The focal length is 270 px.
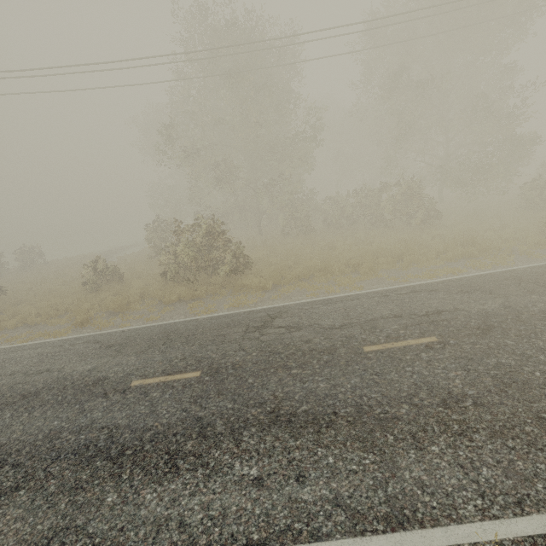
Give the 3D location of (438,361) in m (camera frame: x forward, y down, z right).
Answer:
(5.88, 1.90, 3.55)

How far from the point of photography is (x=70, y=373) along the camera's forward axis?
7816 millimetres

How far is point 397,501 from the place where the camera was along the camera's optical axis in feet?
12.0

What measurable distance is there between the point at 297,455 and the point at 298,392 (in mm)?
1327

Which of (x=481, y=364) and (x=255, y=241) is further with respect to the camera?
(x=255, y=241)

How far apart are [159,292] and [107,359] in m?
5.37

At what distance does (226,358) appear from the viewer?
723 centimetres

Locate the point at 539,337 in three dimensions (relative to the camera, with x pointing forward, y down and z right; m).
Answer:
(6.06, 1.43, 5.92)

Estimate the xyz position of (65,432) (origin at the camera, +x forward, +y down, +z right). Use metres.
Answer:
(5.68, 3.31, -4.32)

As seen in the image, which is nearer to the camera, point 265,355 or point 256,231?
point 265,355

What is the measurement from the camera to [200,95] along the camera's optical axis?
18.4 meters

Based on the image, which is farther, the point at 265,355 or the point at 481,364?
the point at 265,355

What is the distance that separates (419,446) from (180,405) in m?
4.57

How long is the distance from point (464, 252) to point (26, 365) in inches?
671

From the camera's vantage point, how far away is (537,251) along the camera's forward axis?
1152 centimetres

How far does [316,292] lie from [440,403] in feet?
21.7

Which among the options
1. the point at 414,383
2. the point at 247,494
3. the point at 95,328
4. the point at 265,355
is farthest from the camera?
the point at 95,328

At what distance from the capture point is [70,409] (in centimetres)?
633

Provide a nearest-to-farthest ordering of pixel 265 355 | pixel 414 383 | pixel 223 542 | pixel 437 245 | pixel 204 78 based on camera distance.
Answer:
pixel 223 542 → pixel 414 383 → pixel 265 355 → pixel 437 245 → pixel 204 78

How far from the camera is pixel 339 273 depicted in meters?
12.6

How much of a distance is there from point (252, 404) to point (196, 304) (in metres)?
6.87

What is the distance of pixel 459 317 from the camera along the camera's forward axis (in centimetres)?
729

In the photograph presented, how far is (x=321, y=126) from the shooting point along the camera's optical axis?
60.2ft
